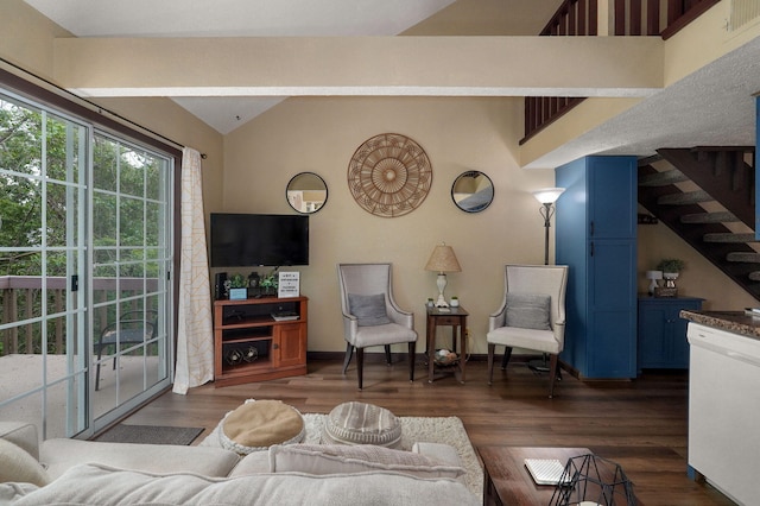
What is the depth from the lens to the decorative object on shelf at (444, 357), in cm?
371.5
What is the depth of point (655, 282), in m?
3.783
